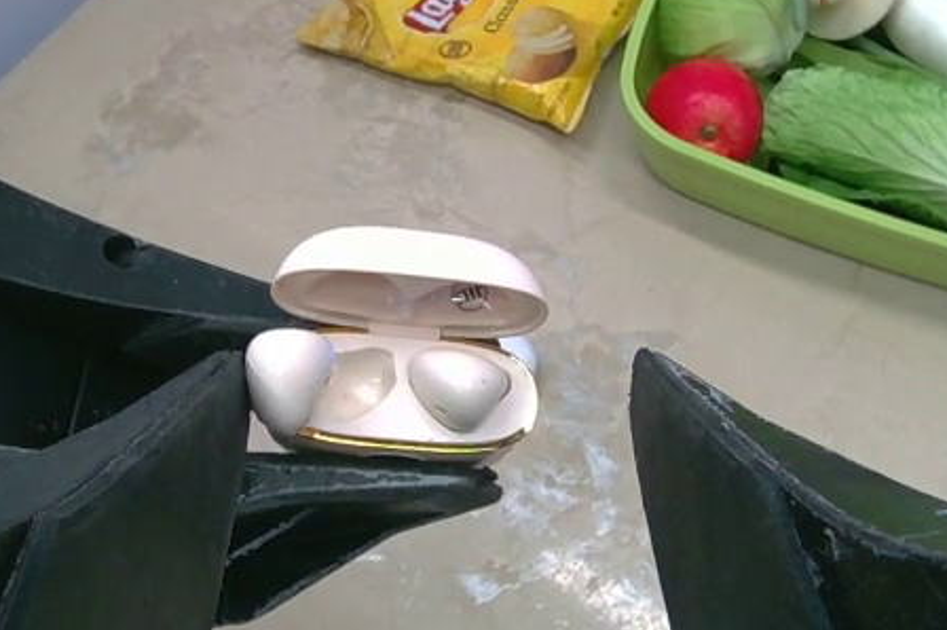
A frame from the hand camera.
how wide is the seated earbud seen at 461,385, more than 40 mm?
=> No.
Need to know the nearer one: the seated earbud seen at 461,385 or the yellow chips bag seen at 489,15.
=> The seated earbud.
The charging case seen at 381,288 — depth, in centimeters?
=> Approximately 16 cm.
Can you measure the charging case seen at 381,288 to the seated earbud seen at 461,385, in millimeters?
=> Approximately 24 mm.
